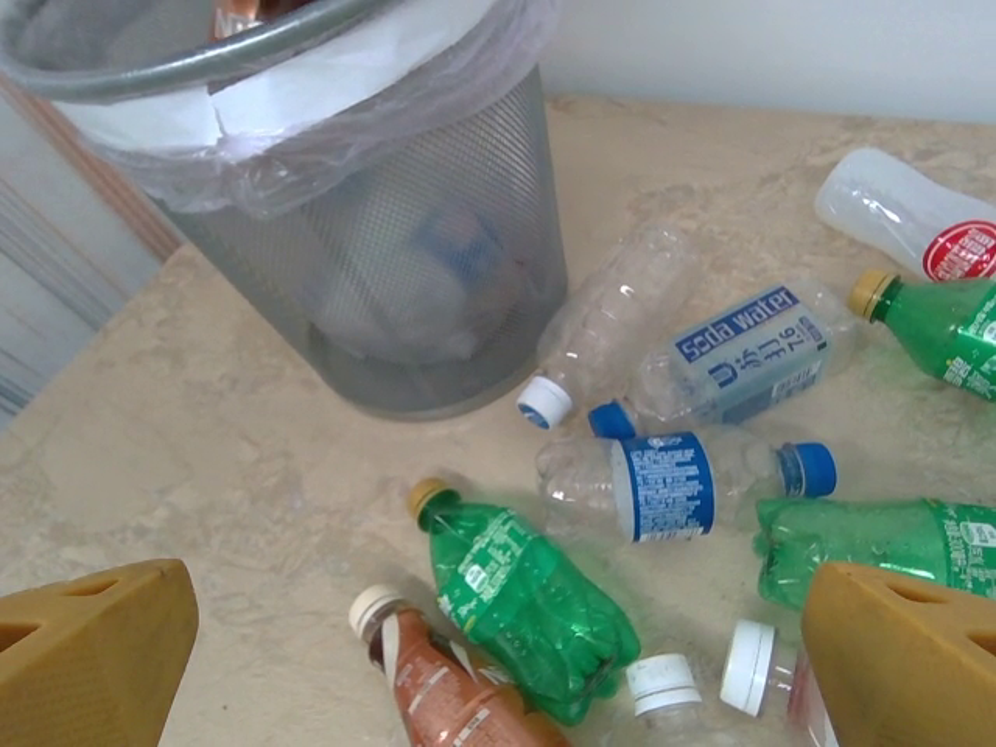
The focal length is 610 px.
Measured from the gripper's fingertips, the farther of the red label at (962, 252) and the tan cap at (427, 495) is the red label.
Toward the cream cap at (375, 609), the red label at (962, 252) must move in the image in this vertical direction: down.
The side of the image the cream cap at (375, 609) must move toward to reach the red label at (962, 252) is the right.
